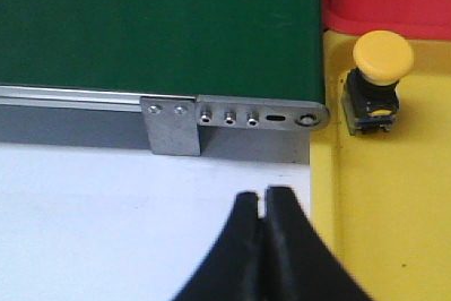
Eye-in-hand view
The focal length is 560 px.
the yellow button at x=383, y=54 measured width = 4 cm.
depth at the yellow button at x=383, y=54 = 34 cm.
